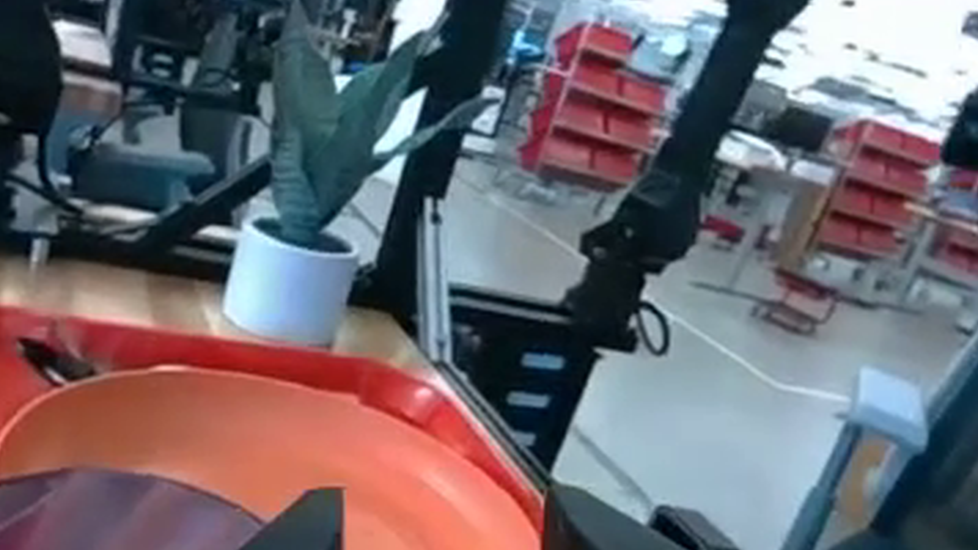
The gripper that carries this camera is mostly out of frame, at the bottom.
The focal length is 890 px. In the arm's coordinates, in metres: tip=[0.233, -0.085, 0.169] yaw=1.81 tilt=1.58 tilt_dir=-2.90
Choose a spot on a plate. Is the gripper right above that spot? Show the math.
Plate: pixel (254, 438)
Going straight down, the gripper lands: below the image
Gap right in the image ≈ -0.038 m
Gap up in the image ≈ 0.360 m
Image right, in the arm's axes = (cos(yaw), sin(yaw)) = (cos(1.81), sin(1.81)) = (-0.237, 0.972)
Image up, in the arm's axes = (-sin(yaw), cos(yaw)) = (-0.972, -0.237)
Move = gap right * image right + gap up * image up = -0.038 * (-0.237, 0.972) + 0.360 * (-0.972, -0.237) = (-0.341, -0.122) m
Goal = tip + move = (0.233, -0.085) + (-0.341, -0.122) = (-0.108, -0.207) m
Distance to move = sqrt((-0.341)^2 + (-0.122)^2) = 0.362 m
Lined up (within 0.02 m)? 0.362 >= 0.02, so no
